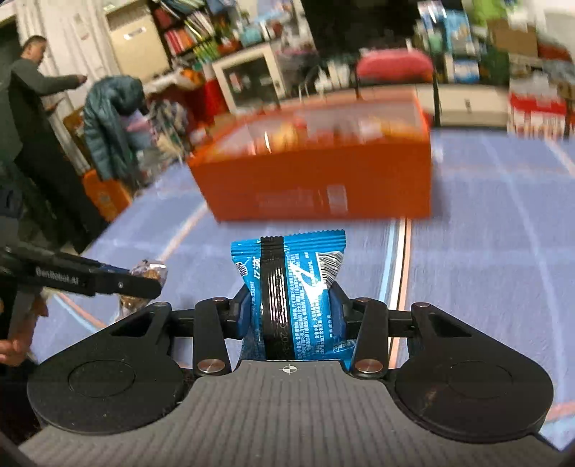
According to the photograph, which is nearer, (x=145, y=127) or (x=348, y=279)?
(x=348, y=279)

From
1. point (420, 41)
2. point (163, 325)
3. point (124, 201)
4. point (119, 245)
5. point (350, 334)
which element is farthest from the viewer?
point (124, 201)

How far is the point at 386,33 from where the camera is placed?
1.300 metres

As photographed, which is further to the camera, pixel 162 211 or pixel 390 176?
pixel 162 211

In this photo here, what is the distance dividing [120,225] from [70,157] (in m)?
1.834

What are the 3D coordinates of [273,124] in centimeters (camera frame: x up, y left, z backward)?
(17.2, 3.5, -43.7)

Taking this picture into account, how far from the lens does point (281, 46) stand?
145.7 centimetres

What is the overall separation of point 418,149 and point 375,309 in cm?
19.0

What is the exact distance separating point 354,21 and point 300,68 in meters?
0.499

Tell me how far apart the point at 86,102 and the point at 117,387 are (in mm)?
1685

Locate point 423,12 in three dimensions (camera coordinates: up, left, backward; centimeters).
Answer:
(122.8, -75.1, -104.5)

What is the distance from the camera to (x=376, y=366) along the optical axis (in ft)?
0.185

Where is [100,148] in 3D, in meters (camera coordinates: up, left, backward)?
(0.437, 1.110, -1.194)

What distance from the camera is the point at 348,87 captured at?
4.522ft

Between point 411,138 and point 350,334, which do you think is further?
point 411,138

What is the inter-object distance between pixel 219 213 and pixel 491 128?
61.05 inches

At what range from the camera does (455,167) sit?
0.335m

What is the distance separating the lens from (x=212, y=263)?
0.319 metres

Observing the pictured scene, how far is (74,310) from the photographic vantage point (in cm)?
31.7

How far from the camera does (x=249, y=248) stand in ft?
0.442

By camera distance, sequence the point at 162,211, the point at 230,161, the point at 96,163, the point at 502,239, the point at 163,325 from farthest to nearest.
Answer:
the point at 96,163 → the point at 162,211 → the point at 230,161 → the point at 502,239 → the point at 163,325

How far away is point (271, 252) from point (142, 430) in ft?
0.340

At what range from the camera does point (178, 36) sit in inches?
69.39
